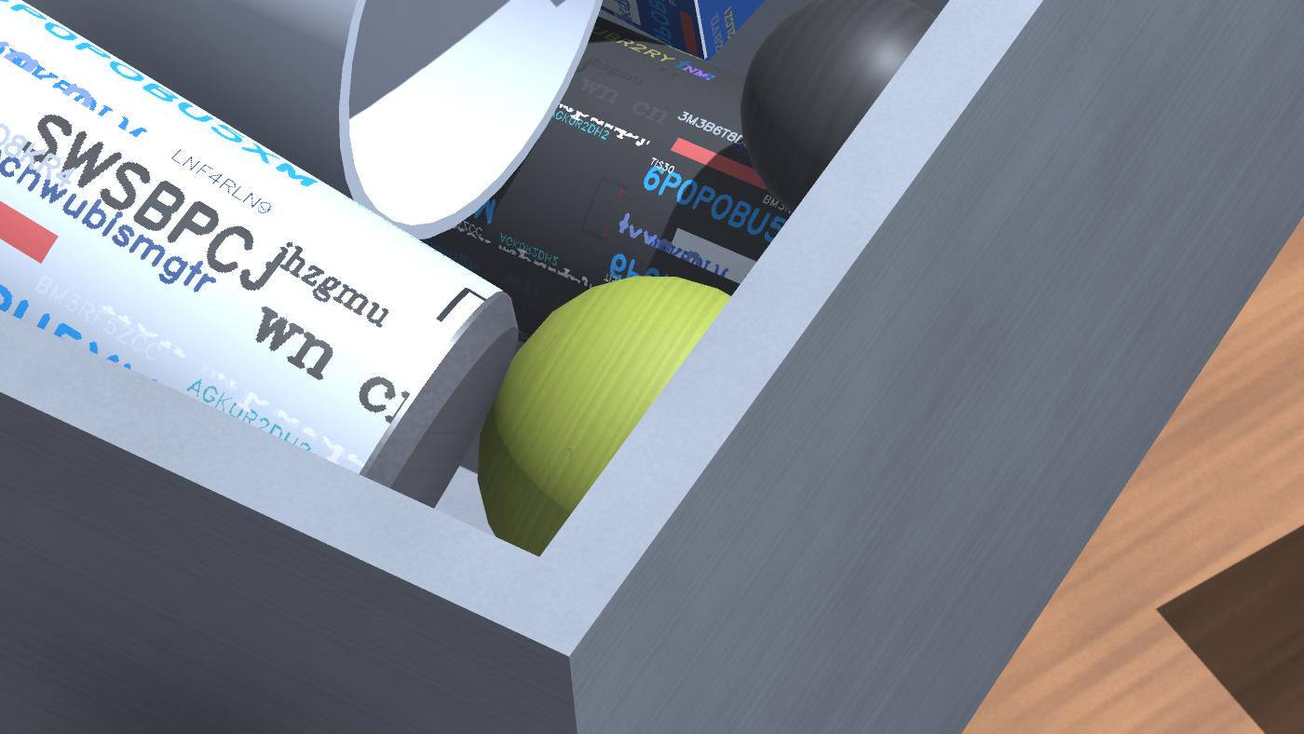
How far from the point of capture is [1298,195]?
98.8cm

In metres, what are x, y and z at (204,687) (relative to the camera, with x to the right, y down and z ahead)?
(-0.070, 0.050, 0.804)

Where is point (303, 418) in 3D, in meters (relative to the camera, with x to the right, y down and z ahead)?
(-0.057, 0.008, 0.835)

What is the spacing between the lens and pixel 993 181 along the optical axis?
0.820 meters

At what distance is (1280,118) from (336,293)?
8.08 inches

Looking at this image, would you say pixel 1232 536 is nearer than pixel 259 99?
No

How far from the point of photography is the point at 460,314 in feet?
2.788

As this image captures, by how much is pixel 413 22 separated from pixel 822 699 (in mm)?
170

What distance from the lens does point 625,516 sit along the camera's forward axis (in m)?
0.749

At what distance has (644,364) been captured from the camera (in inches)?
34.52

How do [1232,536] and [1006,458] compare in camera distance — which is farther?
[1232,536]

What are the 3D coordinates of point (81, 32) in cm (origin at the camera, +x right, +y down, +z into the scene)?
(-10.1, -5.9, 90.5)

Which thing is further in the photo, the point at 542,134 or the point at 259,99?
the point at 542,134

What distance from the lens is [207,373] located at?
2.746 ft

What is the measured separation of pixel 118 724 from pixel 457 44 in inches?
6.67

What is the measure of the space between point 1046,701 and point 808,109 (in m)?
0.122

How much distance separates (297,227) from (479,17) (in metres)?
0.104

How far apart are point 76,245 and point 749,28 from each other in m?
0.226

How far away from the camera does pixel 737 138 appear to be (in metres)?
0.931

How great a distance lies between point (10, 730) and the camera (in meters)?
0.855

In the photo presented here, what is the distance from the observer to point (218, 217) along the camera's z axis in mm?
846
